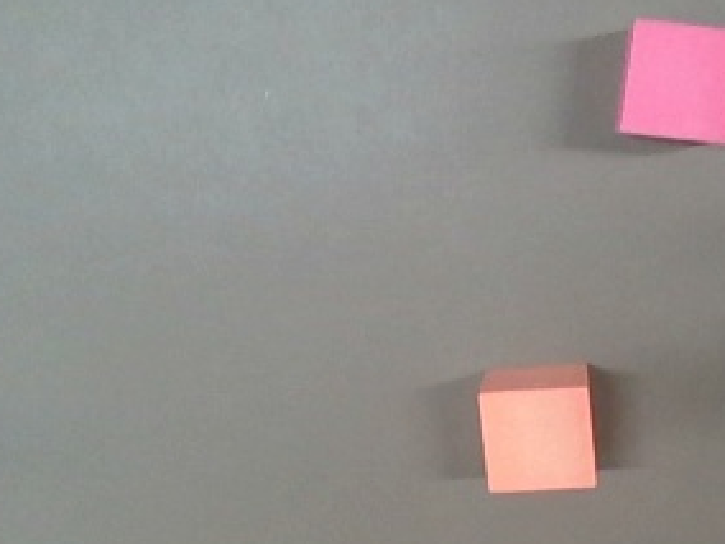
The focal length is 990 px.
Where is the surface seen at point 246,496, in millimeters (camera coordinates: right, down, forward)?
(-72, 144, 652)

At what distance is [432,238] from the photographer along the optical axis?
60.6 cm

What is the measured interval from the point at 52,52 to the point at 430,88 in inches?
8.94

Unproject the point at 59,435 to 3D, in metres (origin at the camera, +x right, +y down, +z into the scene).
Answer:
(-0.188, 0.105, 0.669)

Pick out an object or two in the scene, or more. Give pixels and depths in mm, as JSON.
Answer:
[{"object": "orange block", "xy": [537, 430], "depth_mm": 549}]

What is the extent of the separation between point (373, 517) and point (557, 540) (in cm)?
11.9

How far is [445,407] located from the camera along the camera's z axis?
2.030 feet

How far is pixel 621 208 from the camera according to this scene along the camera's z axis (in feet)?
1.908

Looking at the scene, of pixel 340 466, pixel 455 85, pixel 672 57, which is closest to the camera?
pixel 672 57

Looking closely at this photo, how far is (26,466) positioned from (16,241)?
0.145 m

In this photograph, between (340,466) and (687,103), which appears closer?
(687,103)

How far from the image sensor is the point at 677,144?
0.571m

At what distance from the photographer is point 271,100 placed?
61.3cm

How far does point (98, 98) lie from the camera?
63.4cm

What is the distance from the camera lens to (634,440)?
1.963 feet

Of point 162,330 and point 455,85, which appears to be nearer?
point 455,85

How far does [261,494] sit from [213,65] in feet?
0.879

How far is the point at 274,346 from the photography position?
63.4cm
